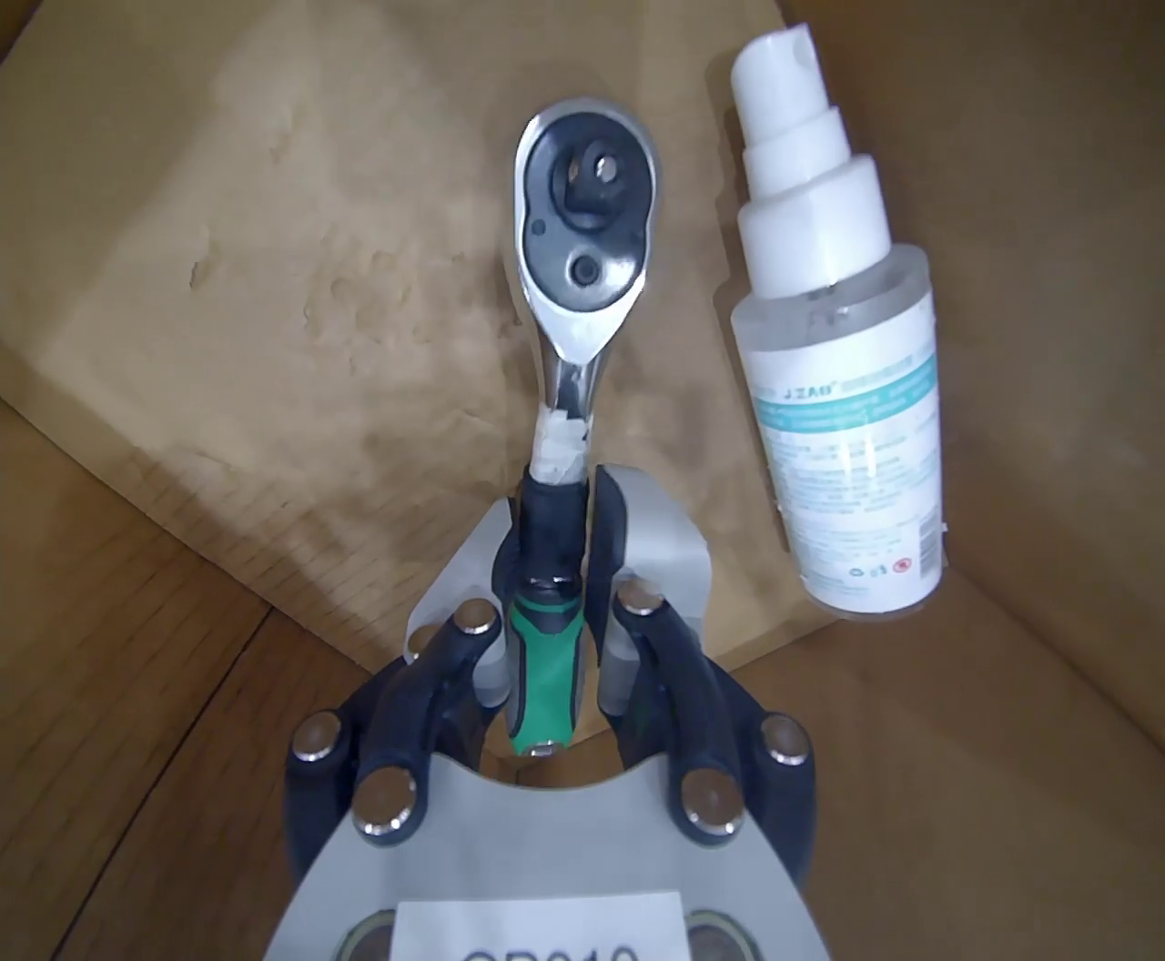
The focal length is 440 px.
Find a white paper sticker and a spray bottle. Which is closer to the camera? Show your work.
White paper sticker: pixel (621, 925), depth ≈ 4.7 cm
Spray bottle: pixel (835, 325), depth ≈ 8.3 cm
Depths: 4.7 < 8.3
Closer to the camera: white paper sticker
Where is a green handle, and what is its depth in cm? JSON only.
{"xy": [543, 619], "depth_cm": 11.6}
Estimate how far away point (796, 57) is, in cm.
6.8
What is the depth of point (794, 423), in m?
0.099
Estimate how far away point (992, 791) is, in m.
0.110
